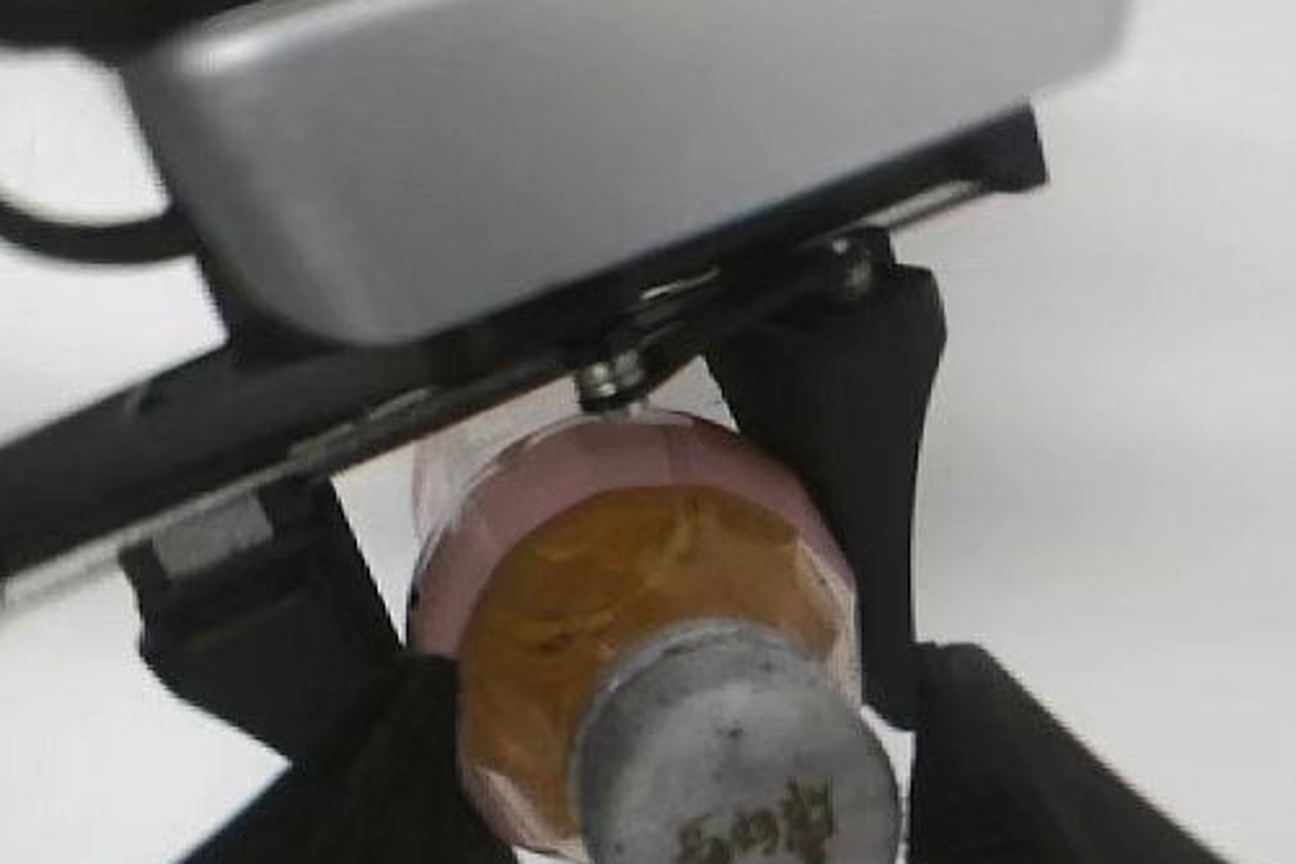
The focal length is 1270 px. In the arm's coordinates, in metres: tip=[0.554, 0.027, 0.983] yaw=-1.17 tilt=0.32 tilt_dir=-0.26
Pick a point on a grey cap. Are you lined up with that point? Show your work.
Grey cap: pixel (738, 808)
Spot straight below the gripper: (694, 747)
Offset right in the picture ~ 0.002 m
Offset up in the picture ~ -0.003 m
Picture right, in the arm's axes = (cos(yaw), sin(yaw)) = (cos(-1.17), sin(-1.17)) = (0.390, -0.921)
Picture up, in the arm's axes = (-sin(yaw), cos(yaw)) = (0.921, 0.390)
Move = offset right * picture right + offset up * picture up = 0.002 * (0.390, -0.921) + (-0.003) * (0.921, 0.390) = (-0.002, -0.003) m
Goal = tip + move = (0.554, 0.027) + (-0.002, -0.003) = (0.552, 0.024) m
Length of the move = sqrt((-0.002)**2 + (-0.003)**2) = 0.004 m
Lined up (within 0.02 m)? 0.004 < 0.02, so yes
